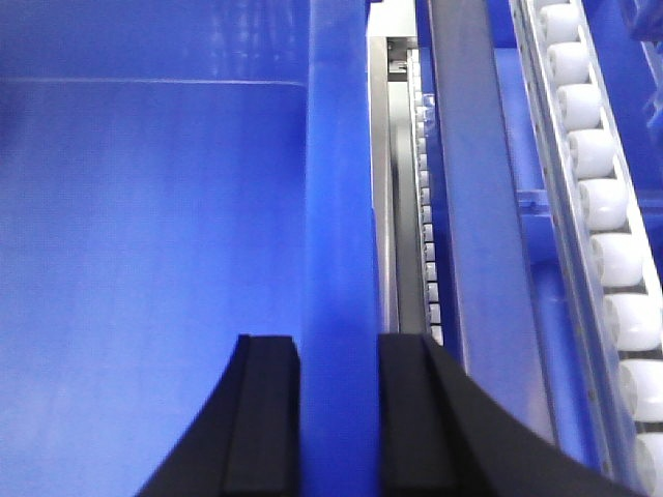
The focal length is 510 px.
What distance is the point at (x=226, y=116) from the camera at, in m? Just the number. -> 0.320
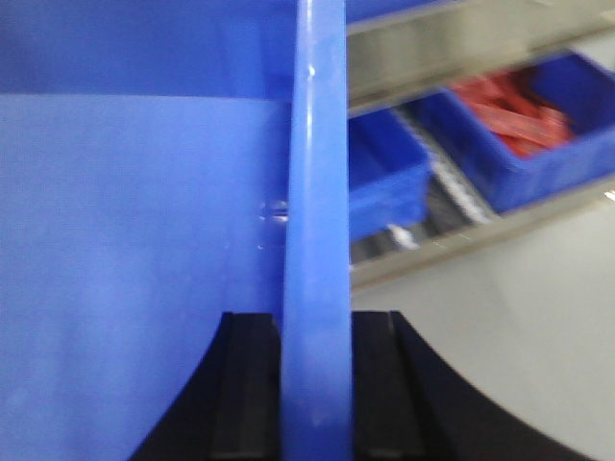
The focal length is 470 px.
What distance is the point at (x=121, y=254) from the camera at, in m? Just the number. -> 0.286
